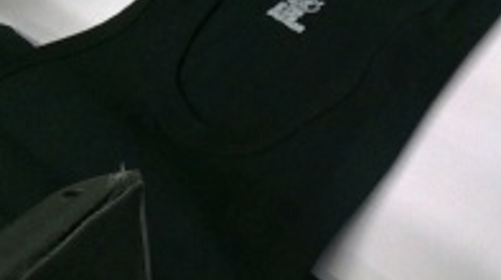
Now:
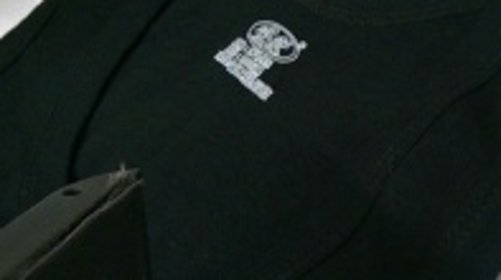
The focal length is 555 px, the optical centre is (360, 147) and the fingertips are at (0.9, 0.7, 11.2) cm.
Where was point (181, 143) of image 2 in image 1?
[248, 59]
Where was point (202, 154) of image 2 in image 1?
[262, 63]
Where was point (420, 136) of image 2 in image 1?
[391, 42]
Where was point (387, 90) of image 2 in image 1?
[373, 21]
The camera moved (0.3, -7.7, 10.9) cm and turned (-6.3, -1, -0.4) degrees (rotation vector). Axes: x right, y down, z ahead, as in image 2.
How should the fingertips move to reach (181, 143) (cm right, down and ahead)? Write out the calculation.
In image 1: (248, 59)
Lens distortion: small
Without the rotation = (248, 59) rotated by (6.3, 1, 0.4) degrees = (256, -5)
Disparity in y = -5 - 143 = -148 px
Pixels from centre = -5 - 147 = -152 px
Depth = (focal length × move down - pixels from centre × move ahead) / disparity = (555 × (-7.7) - (-152) × 10.9) / (-148) = (-4273.5 - (-1656.8)) / (-148) = -2616.7 / (-148) = 17.7 cm
Right of the camera = (x - centre x) × depth / focal length = (181 - 360) × 17.7 / 555 = -5.7 cm
Down from the camera = (y - centre y) × depth / focal length = (143 - 147) × 17.7 / 555 = -0.1 cm
Offset = (right, down, depth) - fingertips = (-5.7, -0.1, 17.7) - (0.9, 0.7, 11.2) = (-6.6, -0.8, 6.5) cm
Between the fingers? no
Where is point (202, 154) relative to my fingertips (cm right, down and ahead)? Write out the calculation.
In image 1: (262, 63)
Lens distortion: small
Without the rotation = (262, 63) rotated by (6.3, 1, 0.4) degrees = (271, -1)
Disparity in y = -1 - 154 = -155 px
Pixels from centre = -1 - 147 = -148 px
Depth = (focal length × move down - pixels from centre × move ahead) / disparity = (555 × (-7.7) - (-148) × 10.9) / (-155) = (-4273.5 - (-1613.2)) / (-155) = -2660.3 / (-155) = 17.2 cm
Right of the camera = (x - centre x) × depth / focal length = (202 - 360) × 17.2 / 555 = -4.9 cm
Down from the camera = (y - centre y) × depth / focal length = (154 - 147) × 17.2 / 555 = 0.2 cm
Offset = (right, down, depth) - fingertips = (-4.9, 0.2, 17.2) - (0.9, 0.7, 11.2) = (-5.8, -0.5, 6.0) cm
Between the fingers? no
